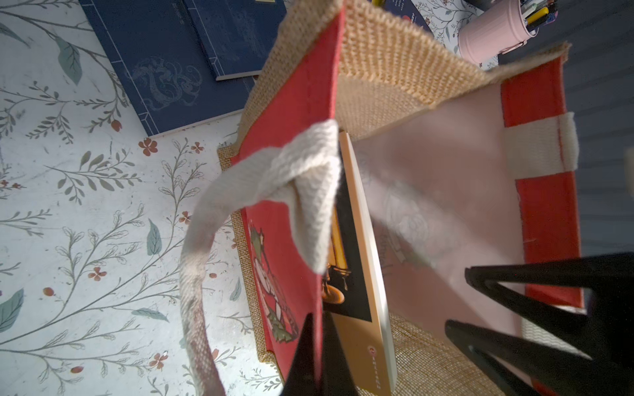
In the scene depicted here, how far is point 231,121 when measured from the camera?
27.5cm

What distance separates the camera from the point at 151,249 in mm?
231

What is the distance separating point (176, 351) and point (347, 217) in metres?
0.238

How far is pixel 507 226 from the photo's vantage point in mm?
173

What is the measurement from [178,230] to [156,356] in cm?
12.3

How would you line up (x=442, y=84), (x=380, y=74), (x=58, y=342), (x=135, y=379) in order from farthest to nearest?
(x=135, y=379)
(x=58, y=342)
(x=442, y=84)
(x=380, y=74)

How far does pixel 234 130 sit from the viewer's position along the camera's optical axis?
276mm

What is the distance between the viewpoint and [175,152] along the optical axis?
245 mm

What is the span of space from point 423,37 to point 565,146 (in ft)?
0.397

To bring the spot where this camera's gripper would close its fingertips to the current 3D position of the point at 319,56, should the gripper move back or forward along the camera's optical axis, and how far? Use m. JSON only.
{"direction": "back", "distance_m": 0.026}

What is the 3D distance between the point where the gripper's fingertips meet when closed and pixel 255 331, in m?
0.224

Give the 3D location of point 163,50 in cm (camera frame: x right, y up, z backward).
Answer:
(-16.2, 14.6, -23.4)

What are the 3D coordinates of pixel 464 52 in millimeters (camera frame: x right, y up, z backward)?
(349, 321, -524)

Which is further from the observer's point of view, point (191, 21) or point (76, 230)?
point (191, 21)

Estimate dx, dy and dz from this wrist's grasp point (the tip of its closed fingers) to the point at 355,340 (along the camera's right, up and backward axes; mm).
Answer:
(29, -49, -71)

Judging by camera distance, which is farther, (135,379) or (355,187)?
(135,379)

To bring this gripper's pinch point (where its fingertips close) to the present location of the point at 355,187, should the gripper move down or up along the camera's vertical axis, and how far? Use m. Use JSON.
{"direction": "up", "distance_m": 0.057}

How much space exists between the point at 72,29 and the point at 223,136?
0.503 ft

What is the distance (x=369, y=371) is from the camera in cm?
16.2

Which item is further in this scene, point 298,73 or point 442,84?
point 442,84

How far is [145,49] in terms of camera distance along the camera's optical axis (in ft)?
0.743

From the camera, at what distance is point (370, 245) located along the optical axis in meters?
0.150

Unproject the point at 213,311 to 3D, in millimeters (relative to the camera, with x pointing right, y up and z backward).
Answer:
(-120, -123, -257)

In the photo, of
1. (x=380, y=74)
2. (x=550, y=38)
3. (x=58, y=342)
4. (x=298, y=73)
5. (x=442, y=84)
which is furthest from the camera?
(x=550, y=38)

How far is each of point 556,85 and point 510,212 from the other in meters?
0.083

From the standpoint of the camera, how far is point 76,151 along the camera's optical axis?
0.207 m

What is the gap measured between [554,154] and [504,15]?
50.0cm
